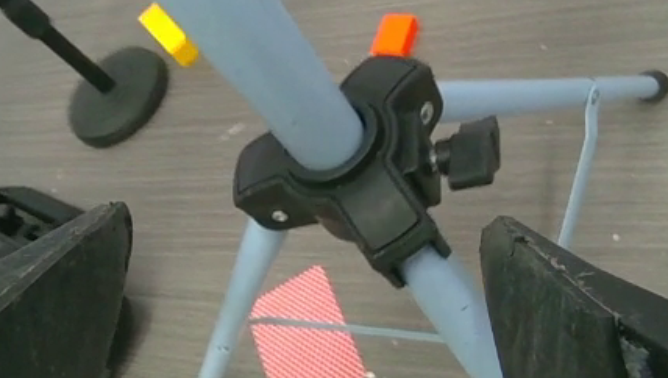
| z offset pixel x=355, y=78 from pixel x=291, y=92 | 1.2 inches |
| pixel x=284, y=46 distance from pixel x=451, y=285 | 2.9 inches |
| depth of pixel x=284, y=46 | 5.4 inches |
| pixel x=451, y=285 vs pixel x=593, y=305 farther | Pixel x=451, y=285 |
